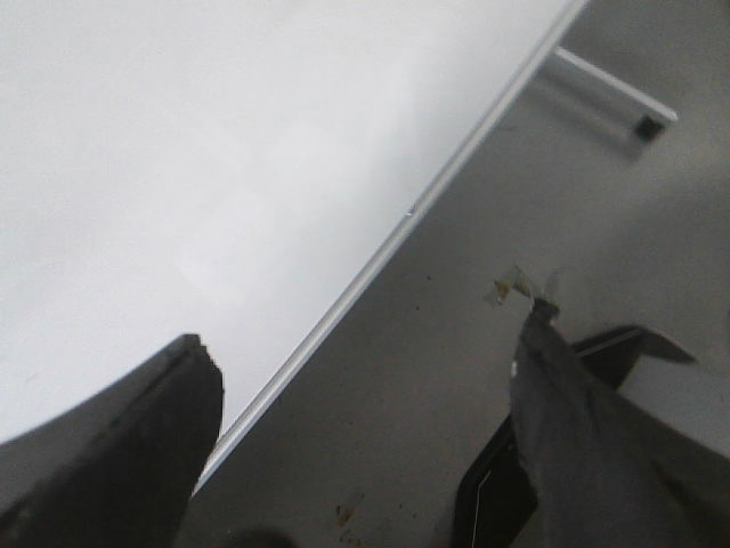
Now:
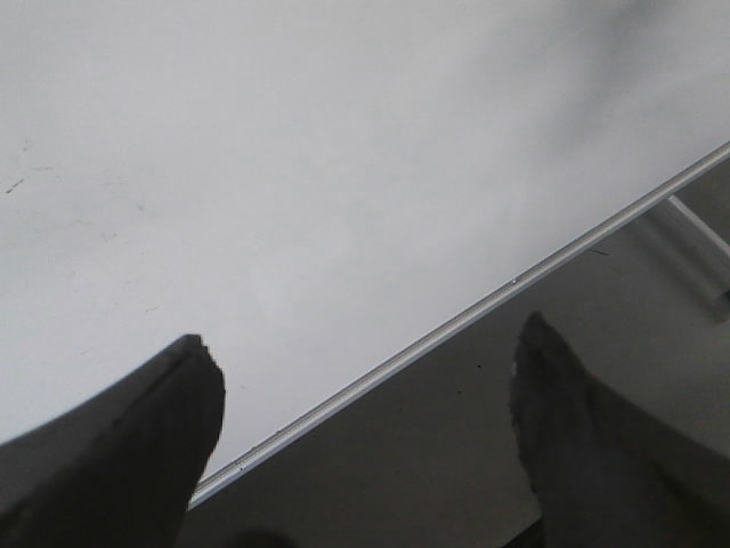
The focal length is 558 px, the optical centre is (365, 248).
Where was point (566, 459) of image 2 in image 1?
on the gripper
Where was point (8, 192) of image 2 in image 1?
out of view
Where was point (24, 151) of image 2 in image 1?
out of view
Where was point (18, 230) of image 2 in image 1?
out of view
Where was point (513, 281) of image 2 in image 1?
[407, 210]
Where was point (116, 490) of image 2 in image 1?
on the gripper
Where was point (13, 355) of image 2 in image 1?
out of view
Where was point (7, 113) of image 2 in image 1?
out of view
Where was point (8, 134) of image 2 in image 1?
out of view
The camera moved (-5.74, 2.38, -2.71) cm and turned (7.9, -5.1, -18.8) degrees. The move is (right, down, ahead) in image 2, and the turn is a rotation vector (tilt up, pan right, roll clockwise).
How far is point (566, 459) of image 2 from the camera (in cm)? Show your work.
Same point in image 1: it moves with the camera, so can't triangulate
Depth ≈ 9.3 cm
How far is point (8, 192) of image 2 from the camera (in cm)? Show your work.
Same point in image 1: out of view, so can't triangulate
Depth ≈ 30.6 cm
